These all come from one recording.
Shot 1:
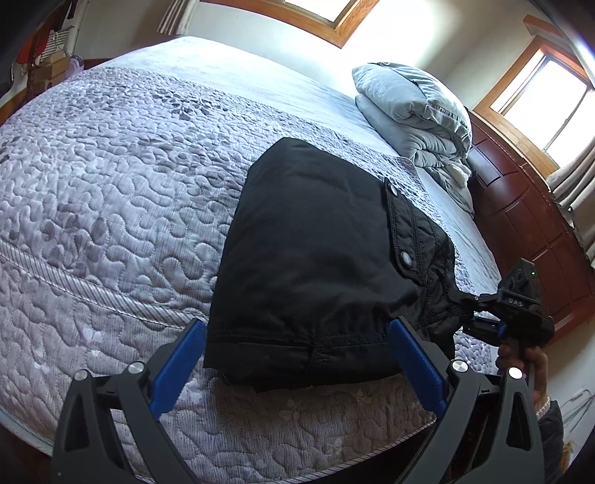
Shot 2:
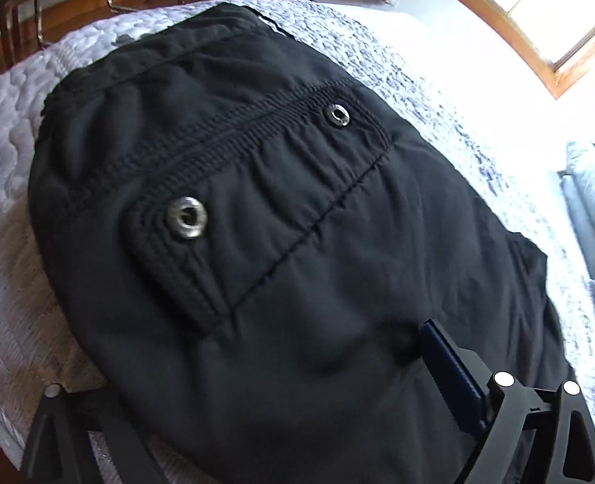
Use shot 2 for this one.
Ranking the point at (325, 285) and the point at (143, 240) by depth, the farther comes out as the point at (325, 285).
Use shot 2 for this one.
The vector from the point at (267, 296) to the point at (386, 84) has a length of 14.9 inches.
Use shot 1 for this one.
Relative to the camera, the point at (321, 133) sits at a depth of 23.8 inches.
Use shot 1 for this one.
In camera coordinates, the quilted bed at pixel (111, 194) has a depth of 7.2 inches.
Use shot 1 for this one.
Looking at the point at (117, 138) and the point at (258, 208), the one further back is the point at (117, 138).
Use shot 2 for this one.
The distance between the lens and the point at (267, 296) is 3.3 inches.
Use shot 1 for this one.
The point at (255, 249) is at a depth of 6.1 inches.
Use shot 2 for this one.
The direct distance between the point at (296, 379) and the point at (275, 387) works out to 0.3 inches.
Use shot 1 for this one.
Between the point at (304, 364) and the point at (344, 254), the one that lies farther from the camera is the point at (344, 254).
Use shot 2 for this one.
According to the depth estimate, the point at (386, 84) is 13.4 inches from the camera.
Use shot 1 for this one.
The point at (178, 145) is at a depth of 11.1 inches.
